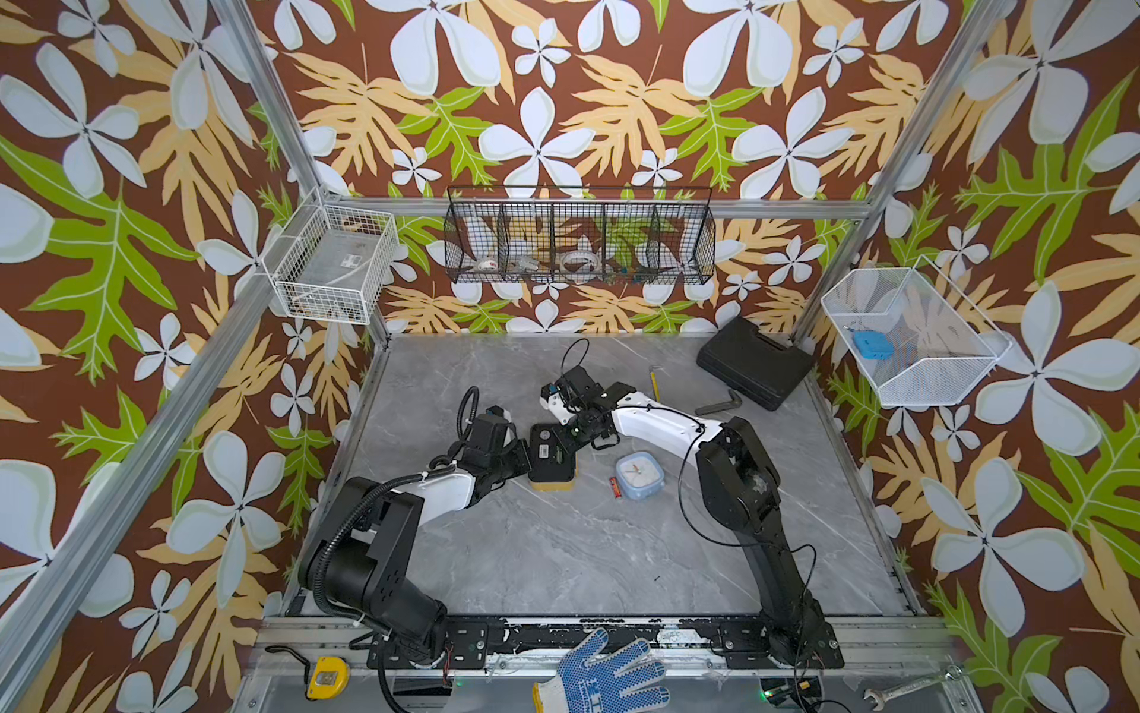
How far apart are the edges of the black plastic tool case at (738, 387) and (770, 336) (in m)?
0.19
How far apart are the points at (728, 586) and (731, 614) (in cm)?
4.8
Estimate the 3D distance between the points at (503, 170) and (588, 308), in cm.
42.5
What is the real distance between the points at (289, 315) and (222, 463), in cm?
27.9
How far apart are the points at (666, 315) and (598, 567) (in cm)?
69.2
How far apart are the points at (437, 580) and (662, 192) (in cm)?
91.4
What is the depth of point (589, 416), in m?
0.74
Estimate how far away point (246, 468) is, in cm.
73.5
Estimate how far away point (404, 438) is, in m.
1.02
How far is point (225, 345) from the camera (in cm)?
64.9
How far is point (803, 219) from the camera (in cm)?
99.3
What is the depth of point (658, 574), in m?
0.83
